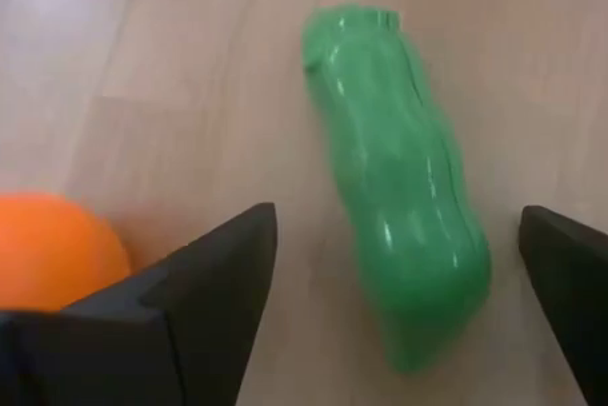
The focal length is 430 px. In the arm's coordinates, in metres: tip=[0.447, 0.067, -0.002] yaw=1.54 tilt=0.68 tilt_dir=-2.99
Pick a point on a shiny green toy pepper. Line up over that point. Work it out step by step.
Shiny green toy pepper: pixel (399, 179)
Spot straight below the gripper: (398, 234)
Gap right in the picture: about 0.002 m
Gap up in the picture: about 0.009 m
Picture right, in the arm's axes = (cos(yaw), sin(yaw)) = (cos(1.54), sin(1.54)) = (0.031, 1.000)
Picture up, in the arm's axes = (-sin(yaw), cos(yaw)) = (-1.000, 0.031)
Move = gap right * picture right + gap up * picture up = 0.002 * (0.031, 1.000) + 0.009 * (-1.000, 0.031) = (-0.009, 0.002) m
Target = tip + move = (0.447, 0.067) + (-0.009, 0.002) = (0.438, 0.069) m
Length of the move = sqrt((-0.009)^2 + 0.002^2) = 0.009 m
Lined up to begin with (within 0.02 m)? 0.009 < 0.02, so yes
